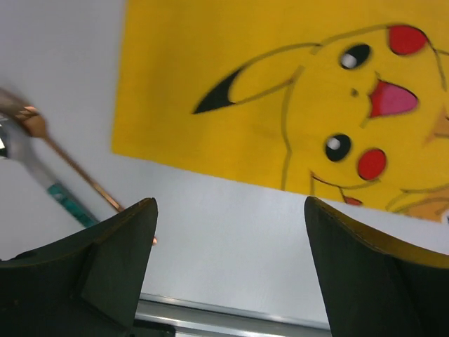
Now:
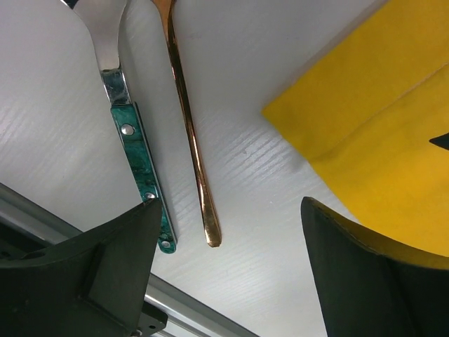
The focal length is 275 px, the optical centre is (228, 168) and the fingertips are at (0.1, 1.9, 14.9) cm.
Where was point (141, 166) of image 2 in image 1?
[77, 212]
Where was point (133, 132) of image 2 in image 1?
[62, 195]
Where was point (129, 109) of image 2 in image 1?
[55, 186]
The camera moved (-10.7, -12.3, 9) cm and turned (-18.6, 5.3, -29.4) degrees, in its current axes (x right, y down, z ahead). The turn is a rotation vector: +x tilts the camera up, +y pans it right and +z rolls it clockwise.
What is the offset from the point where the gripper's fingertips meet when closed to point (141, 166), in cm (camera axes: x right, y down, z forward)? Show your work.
Same point in image 1: (77, 212)
Lens distortion: small
Corrected for the turn = (77, 212) rotated by (18.6, -5.3, 29.4) degrees = (56, 29)
Parallax in y = 29 − 166 = -137 px
Pixels from centre = 29 − 168 = -139 px
Depth = (focal length × move down − pixels from centre × move ahead) / parallax = (275 × (-12.3) − (-139) × 9) / (-137) = (-3382.5 − (-1251)) / (-137) = -2131.5 / (-137) = 15.6 cm
Right of the camera = (x − centre x) × depth / focal length = (141 − 228) × 15.6 / 275 = -4.9 cm
Down from the camera = (y − centre y) × depth / focal length = (166 − 168) × 15.6 / 275 = -0.1 cm
Offset = (right, down, depth) − fingertips = (-4.9, -0.1, 15.6) − (0.1, 1.9, 14.9) = (-5.0, -2.0, 0.7) cm
Is that point where the fingertips would close? no
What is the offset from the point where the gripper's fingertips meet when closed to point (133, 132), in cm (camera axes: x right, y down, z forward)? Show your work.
Same point in image 1: (62, 195)
Lens distortion: small
Corrected for the turn = (62, 195) rotated by (18.6, -5.3, 29.4) degrees = (45, 1)
Parallax in y = 1 − 132 = -131 px
Pixels from centre = 1 − 168 = -167 px
Depth = (focal length × move down − pixels from centre × move ahead) / parallax = (275 × (-12.3) − (-167) × 9) / (-131) = (-3382.5 − (-1503)) / (-131) = -1879.5 / (-131) = 14.3 cm
Right of the camera = (x − centre x) × depth / focal length = (133 − 228) × 14.3 / 275 = -4.9 cm
Down from the camera = (y − centre y) × depth / focal length = (132 − 168) × 14.3 / 275 = -1.9 cm
Offset = (right, down, depth) − fingertips = (-4.9, -1.9, 14.3) − (0.1, 1.9, 14.9) = (-5.0, -3.8, -0.6) cm
Is that point where the fingertips would close? no
